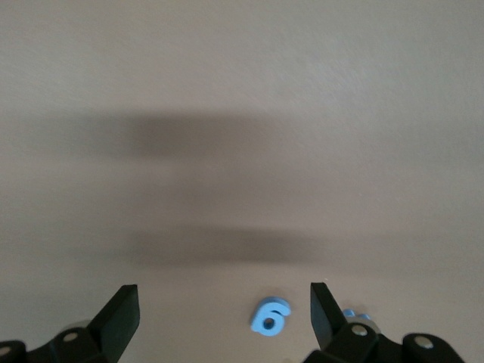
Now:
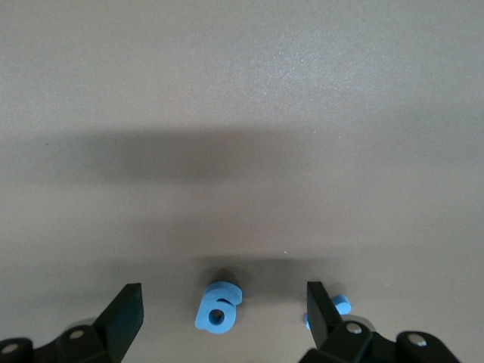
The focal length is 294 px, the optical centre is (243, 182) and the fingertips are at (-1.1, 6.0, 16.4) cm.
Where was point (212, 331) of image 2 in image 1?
[264, 333]
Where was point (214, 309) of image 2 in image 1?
[267, 318]
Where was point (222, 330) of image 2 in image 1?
[272, 333]
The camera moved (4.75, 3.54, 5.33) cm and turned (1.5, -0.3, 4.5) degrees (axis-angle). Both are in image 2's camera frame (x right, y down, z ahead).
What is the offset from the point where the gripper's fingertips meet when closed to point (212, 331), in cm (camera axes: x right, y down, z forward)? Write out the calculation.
Match in image 1: (264, 333)
Lens distortion: small
Without the rotation = (264, 333) rotated by (-1.5, 0.3, -4.5) degrees = (278, 341)
Shift in x = 278 - 212 = 66 px
Pixels from centre = 278 - 243 = 35 px
Depth = (focal length * move right - pixels from centre * move ahead) / shift = (294 * 4.75 - 35 * 5.33) / 66 = (1396.5 - 186.55) / 66 = 1209.95 / 66 = 18.3 cm
Right of the camera = (x - centre x) * depth / focal length = (212 - 243) * 18.3 / 294 = -1.9 cm
Down from the camera = (y - centre y) * depth / focal length = (331 - 182) * 18.3 / 294 = 9.3 cm
From the fingertips = (right, down, depth) - fingertips = (-1.9, 9.3, 18.3) - (-1.1, 6.0, 16.4) = (-0.8, 3.3, 1.9) cm
Between the fingers? no
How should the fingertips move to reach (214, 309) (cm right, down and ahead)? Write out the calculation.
Match in image 1: (267, 318)
Lens distortion: small
Without the rotation = (267, 318) rotated by (-1.5, 0.3, -4.5) degrees = (280, 325)
Shift in x = 280 - 214 = 66 px
Pixels from centre = 280 - 243 = 37 px
Depth = (focal length * move right - pixels from centre * move ahead) / shift = (294 * 4.75 - 37 * 5.33) / 66 = (1396.5 - 197.21) / 66 = 1199.29 / 66 = 18.2 cm
Right of the camera = (x - centre x) * depth / focal length = (214 - 243) * 18.2 / 294 = -1.8 cm
Down from the camera = (y - centre y) * depth / focal length = (309 - 182) * 18.2 / 294 = 7.9 cm
From the fingertips = (right, down, depth) - fingertips = (-1.8, 7.9, 18.2) - (-1.1, 6.0, 16.4) = (-0.7, 1.9, 1.8) cm
Between the fingers? no
